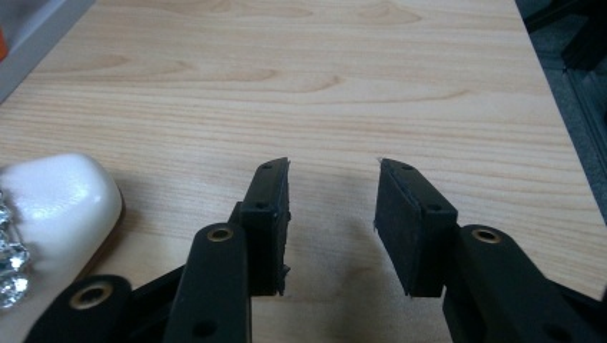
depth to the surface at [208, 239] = 2.6 inches
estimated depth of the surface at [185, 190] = 5.0 inches
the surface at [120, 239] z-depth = 4.5 inches
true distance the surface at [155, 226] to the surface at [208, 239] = 2.5 inches
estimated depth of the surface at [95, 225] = 3.7 inches
